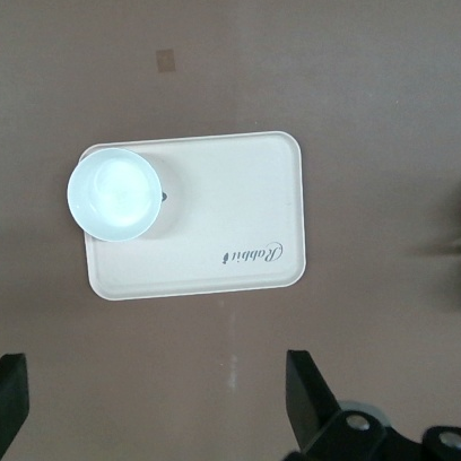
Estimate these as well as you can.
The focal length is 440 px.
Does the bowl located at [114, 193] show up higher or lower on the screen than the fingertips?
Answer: higher
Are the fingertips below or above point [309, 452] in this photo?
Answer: above
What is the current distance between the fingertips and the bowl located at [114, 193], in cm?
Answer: approximately 44.0 cm
